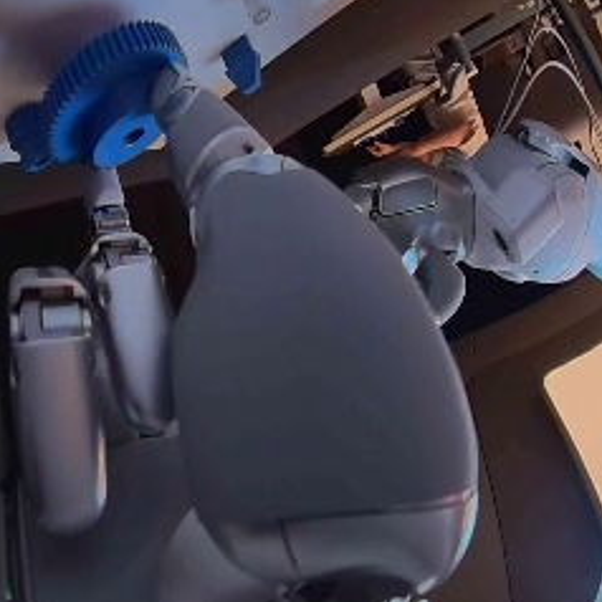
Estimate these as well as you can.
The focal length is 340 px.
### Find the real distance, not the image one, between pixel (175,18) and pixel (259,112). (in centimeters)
Roughly 24.1 cm.

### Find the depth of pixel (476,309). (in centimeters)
Maybe 286.7 cm.

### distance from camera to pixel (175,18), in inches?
Estimated at 4.6 in.

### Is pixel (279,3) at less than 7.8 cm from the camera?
No

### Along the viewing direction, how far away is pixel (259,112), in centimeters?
Close to 34.9 cm.

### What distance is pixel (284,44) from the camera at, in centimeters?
20.8 cm, roughly.

